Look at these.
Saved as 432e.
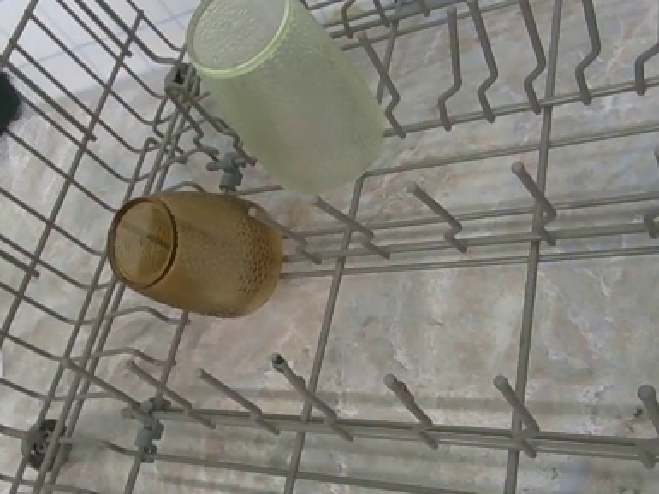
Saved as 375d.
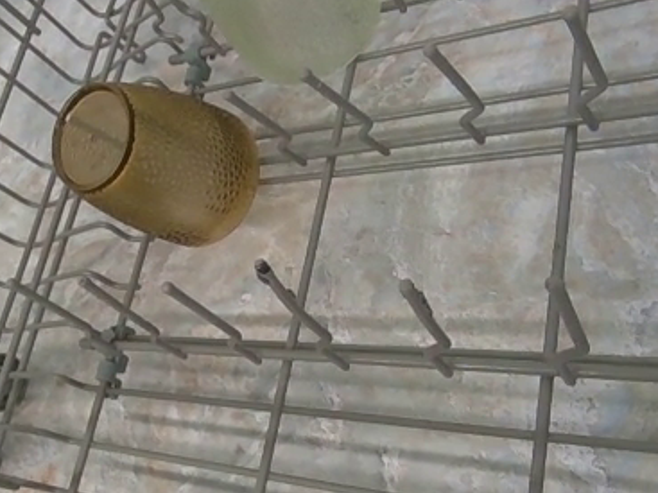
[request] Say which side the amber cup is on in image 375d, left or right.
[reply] left
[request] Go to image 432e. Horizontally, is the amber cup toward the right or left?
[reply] left
